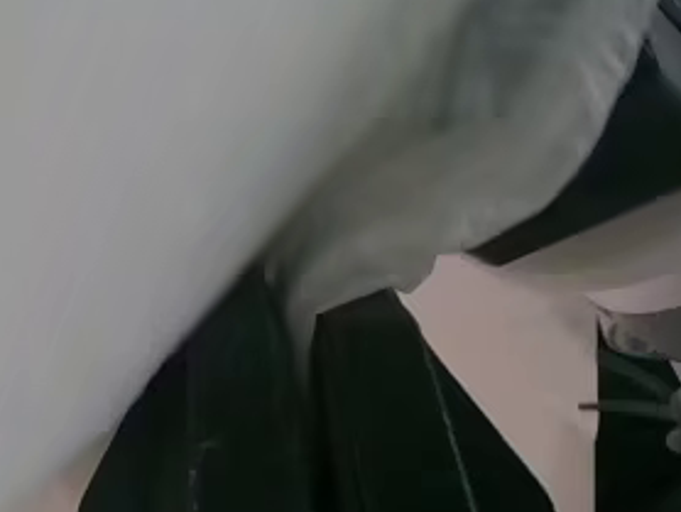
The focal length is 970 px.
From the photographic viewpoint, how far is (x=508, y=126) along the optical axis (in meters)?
0.09

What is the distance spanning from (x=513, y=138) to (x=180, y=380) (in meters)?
0.04

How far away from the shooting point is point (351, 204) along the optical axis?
82 mm

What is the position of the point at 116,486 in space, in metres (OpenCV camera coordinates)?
(-0.015, 0.016, 0.065)

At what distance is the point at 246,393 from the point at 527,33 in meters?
0.04

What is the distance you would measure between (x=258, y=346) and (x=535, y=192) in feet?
0.11

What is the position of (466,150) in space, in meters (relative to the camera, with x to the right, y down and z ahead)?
(0.011, -0.009, 0.087)

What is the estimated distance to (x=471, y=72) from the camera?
3.49 inches

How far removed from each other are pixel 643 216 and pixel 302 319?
7.9 centimetres

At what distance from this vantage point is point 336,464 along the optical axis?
0.07 m

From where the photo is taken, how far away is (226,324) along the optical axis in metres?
0.07

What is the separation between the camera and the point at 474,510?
0.06 metres

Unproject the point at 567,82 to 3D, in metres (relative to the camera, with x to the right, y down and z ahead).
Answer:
(0.020, -0.016, 0.090)

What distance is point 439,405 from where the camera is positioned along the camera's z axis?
69 mm

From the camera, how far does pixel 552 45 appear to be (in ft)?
0.29

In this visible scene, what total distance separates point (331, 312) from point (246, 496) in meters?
0.02

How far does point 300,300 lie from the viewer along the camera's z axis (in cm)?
7.7
